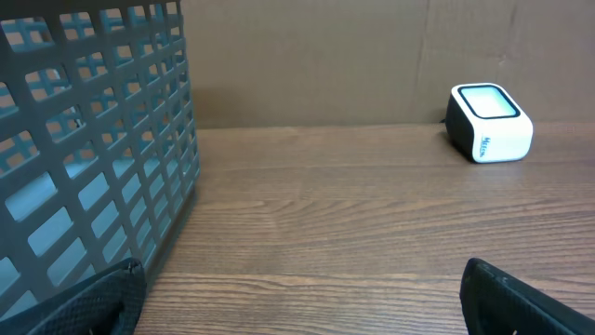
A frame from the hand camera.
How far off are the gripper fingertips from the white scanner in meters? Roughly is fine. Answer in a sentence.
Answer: Distance from the claw tips to the white scanner is estimated at 0.45 m.
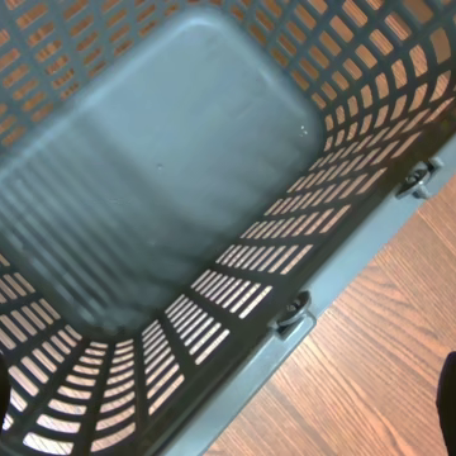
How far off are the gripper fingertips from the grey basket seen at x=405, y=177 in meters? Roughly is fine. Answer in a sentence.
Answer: Distance from the claw tips to the grey basket is estimated at 0.18 m.
